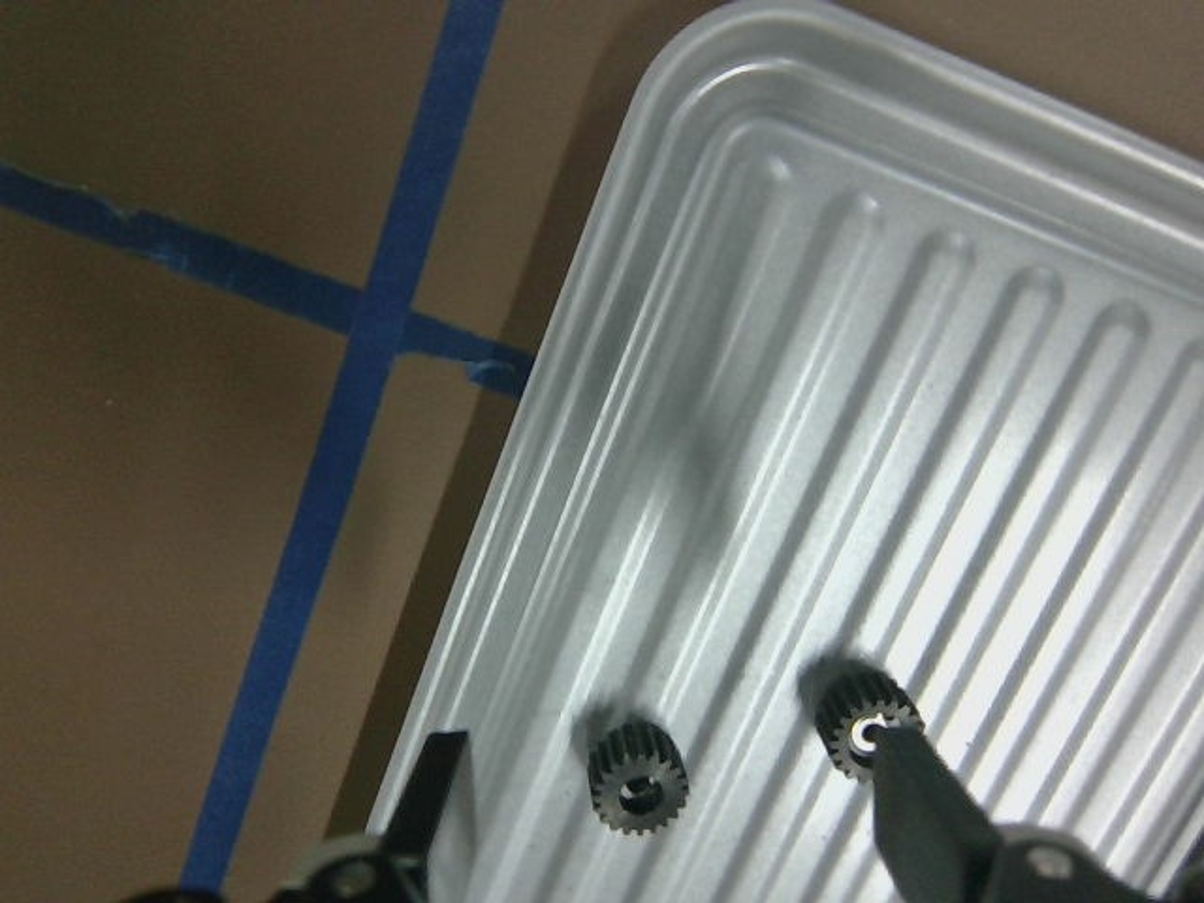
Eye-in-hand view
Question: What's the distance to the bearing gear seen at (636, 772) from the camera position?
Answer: Maybe 0.188 metres.

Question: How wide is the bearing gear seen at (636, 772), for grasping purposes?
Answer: Best guess: 0.020 metres.

